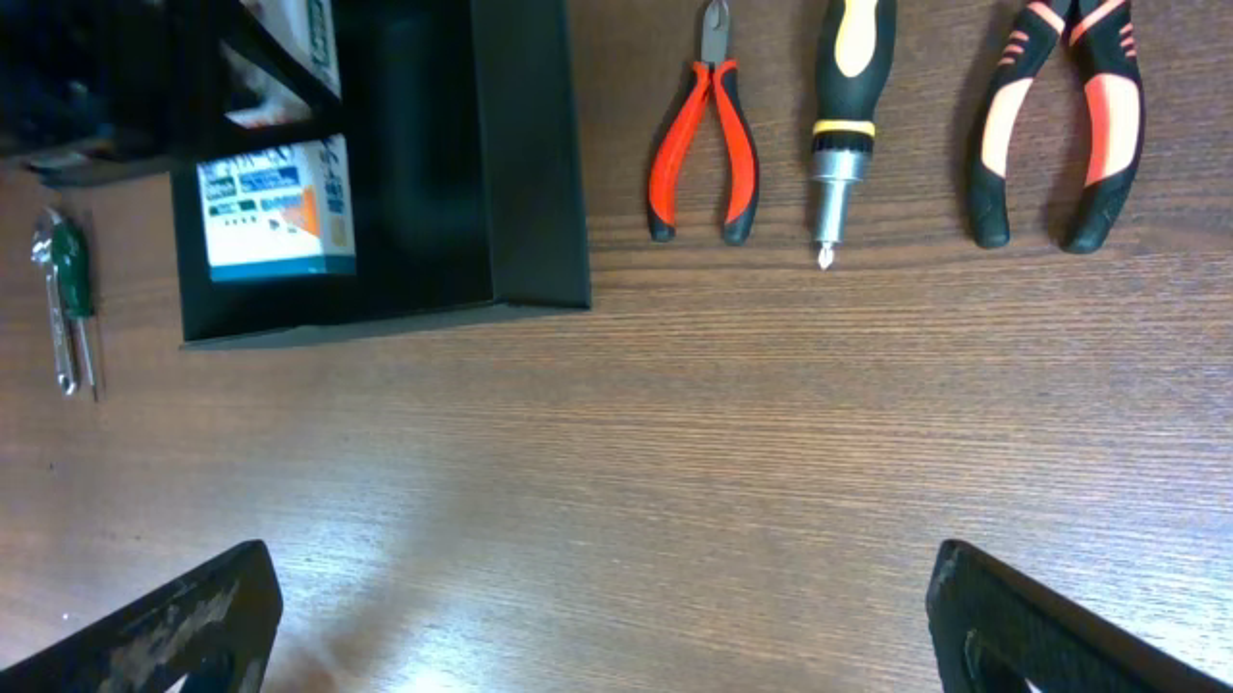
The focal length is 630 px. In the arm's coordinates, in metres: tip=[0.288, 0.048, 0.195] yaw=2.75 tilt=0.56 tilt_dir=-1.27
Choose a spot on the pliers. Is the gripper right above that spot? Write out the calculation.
Pliers: pixel (1102, 29)
Spot straight below the gripper: (779, 420)
Gap right in the picture ≈ 0.115 m
Gap up in the picture ≈ 0.150 m
Picture right, in the arm's axes = (cos(yaw), sin(yaw)) = (cos(2.75), sin(2.75)) = (-0.924, 0.382)
Picture up, in the arm's axes = (-sin(yaw), cos(yaw)) = (-0.382, -0.924)
Move = gap right * picture right + gap up * picture up = 0.115 * (-0.924, 0.382) + 0.150 * (-0.382, -0.924) = (-0.164, -0.095) m
New position = tip + move = (0.288, 0.048) + (-0.164, -0.095) = (0.124, -0.047) m
Distance to move = sqrt((-0.164)^2 + (-0.095)^2) = 0.190 m
Lined up (within 0.02 m)? 0.190 >= 0.02, so no
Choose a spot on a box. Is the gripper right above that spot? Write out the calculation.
Box: pixel (459, 131)
Spot straight below the gripper: (779, 420)
Gap right in the picture ≈ -0.175 m
Gap up in the picture ≈ 0.153 m
Picture right, in the arm's axes = (cos(yaw), sin(yaw)) = (cos(2.75), sin(2.75)) = (-0.924, 0.382)
Picture up, in the arm's axes = (-sin(yaw), cos(yaw)) = (-0.382, -0.924)
Move = gap right * picture right + gap up * picture up = -0.175 * (-0.924, 0.382) + 0.153 * (-0.382, -0.924) = (0.103, -0.208) m
New position = tip + move = (0.288, 0.048) + (0.103, -0.208) = (0.391, -0.160) m
Distance to move = sqrt(0.103^2 + (-0.208)^2) = 0.232 m
Lined up (within 0.02 m)? 0.232 >= 0.02, so no
